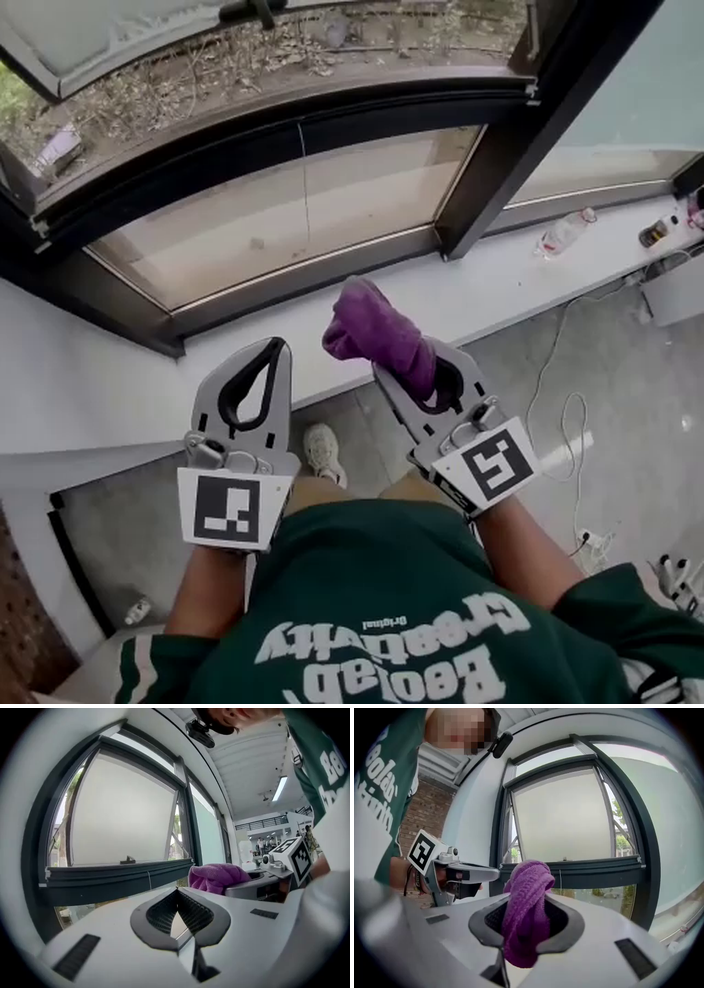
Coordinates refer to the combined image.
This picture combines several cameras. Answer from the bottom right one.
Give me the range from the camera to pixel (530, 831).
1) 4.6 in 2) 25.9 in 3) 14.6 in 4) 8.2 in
2) 25.9 in
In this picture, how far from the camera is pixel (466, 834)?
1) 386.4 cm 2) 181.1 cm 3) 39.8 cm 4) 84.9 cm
3) 39.8 cm
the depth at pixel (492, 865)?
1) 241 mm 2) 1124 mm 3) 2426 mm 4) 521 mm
4) 521 mm
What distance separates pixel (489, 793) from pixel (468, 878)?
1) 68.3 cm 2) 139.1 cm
1) 68.3 cm
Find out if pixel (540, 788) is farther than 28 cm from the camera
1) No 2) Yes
2) Yes
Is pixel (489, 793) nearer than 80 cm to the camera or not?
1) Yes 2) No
1) Yes
